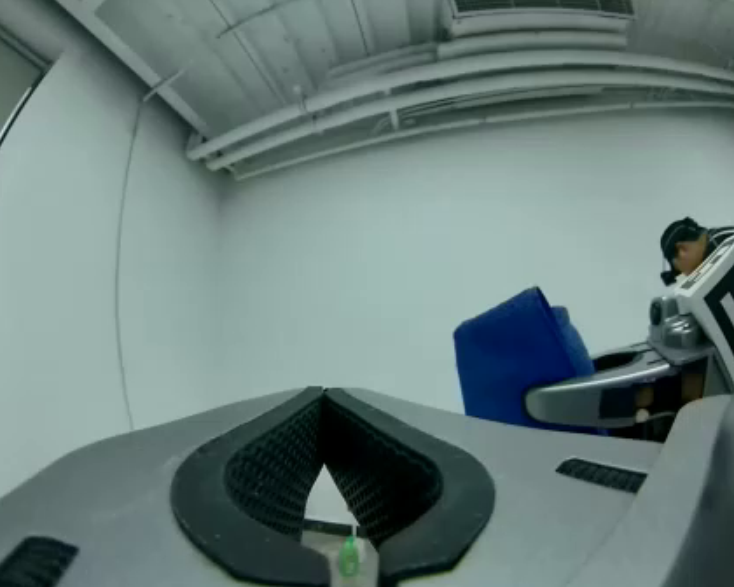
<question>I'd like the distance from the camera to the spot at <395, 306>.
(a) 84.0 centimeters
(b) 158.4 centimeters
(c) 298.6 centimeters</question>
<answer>(b)</answer>
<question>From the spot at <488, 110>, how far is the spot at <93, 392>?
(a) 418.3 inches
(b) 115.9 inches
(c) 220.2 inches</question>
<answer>(b)</answer>
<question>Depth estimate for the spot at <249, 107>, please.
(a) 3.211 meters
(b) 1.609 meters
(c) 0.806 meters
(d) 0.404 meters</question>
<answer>(b)</answer>
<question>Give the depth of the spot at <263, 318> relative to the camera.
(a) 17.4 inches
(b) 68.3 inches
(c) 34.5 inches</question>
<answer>(b)</answer>
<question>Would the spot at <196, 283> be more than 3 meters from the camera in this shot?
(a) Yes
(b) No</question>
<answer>(b)</answer>
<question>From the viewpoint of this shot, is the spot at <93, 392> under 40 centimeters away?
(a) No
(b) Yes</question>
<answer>(a)</answer>
